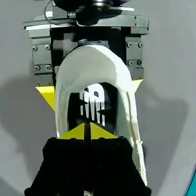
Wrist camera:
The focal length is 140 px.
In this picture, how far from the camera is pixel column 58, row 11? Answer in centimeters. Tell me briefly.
Maybe 11.6 centimeters.
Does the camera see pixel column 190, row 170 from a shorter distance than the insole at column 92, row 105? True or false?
False
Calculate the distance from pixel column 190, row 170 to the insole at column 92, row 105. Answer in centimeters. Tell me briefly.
Looks like 35.4 centimeters.
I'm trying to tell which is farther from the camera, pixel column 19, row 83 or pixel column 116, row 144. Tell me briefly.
Pixel column 19, row 83 is farther.
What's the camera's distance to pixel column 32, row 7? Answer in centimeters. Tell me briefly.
I'd estimate 16.3 centimeters.
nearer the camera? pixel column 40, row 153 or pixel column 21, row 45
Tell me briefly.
Closer: pixel column 21, row 45
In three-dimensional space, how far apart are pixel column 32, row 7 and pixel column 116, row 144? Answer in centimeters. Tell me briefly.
Roughly 20.8 centimeters.
